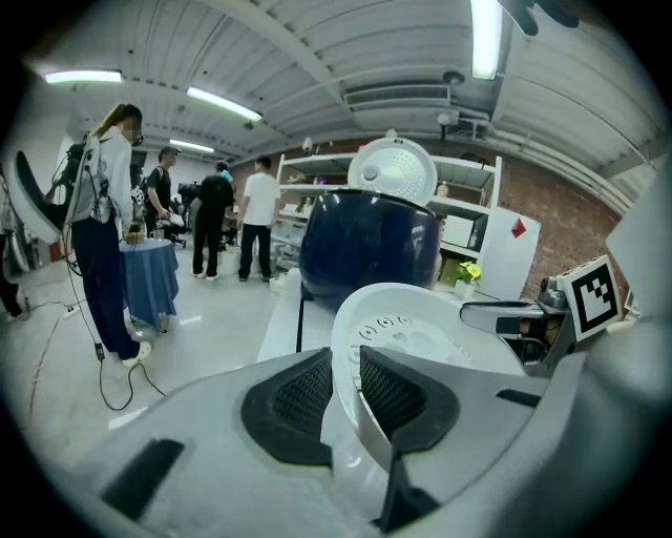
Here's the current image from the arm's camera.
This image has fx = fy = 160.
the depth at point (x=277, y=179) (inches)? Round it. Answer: It's roughly 92 in from the lens.
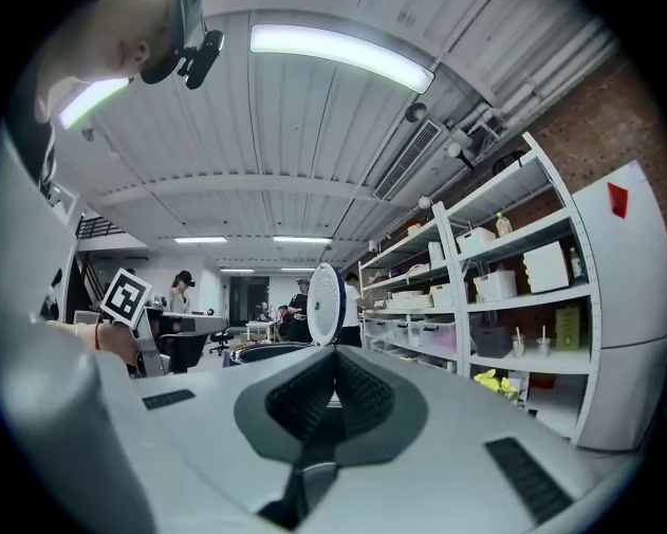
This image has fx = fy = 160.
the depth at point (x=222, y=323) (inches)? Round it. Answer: It's roughly 8 in from the lens.
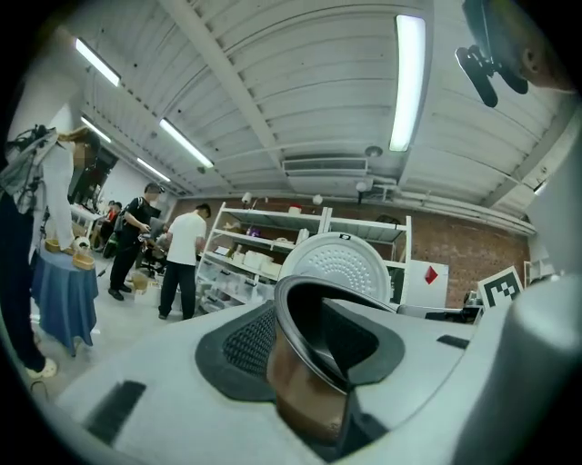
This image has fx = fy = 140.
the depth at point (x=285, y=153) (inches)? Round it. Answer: It's roughly 82 in from the lens.
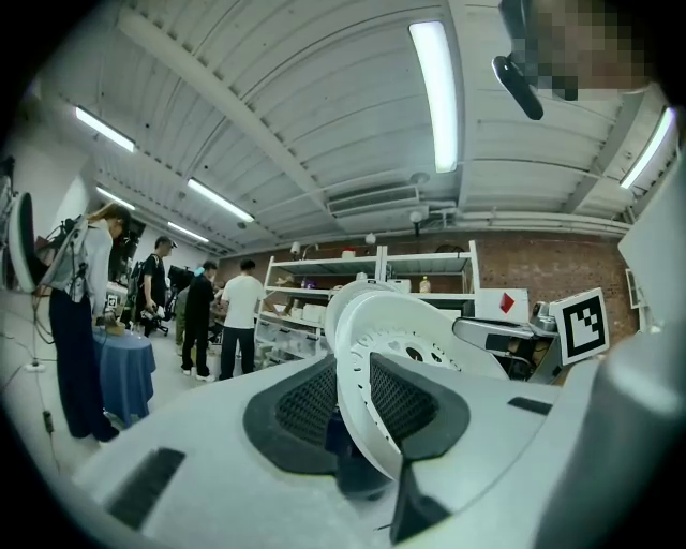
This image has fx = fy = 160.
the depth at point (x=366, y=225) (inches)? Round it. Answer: It's roughly 96 in from the lens.
